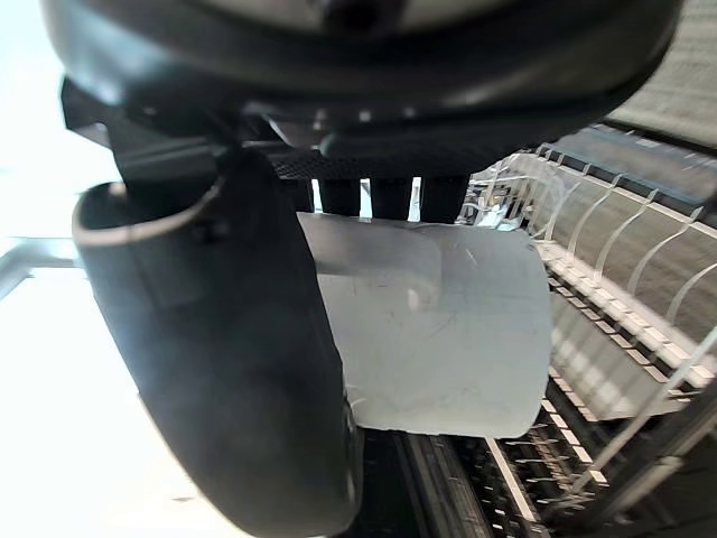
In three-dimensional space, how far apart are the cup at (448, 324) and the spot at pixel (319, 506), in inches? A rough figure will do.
About 2 in.

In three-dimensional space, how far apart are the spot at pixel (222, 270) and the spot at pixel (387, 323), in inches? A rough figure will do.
About 2 in.

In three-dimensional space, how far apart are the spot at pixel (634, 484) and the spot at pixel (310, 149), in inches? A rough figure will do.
About 15 in.

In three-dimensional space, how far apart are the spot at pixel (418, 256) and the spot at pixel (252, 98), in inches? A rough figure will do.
About 2 in.

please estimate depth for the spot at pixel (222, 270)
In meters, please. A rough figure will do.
Depth: 0.05 m.

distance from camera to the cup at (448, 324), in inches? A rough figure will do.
Roughly 4 in.

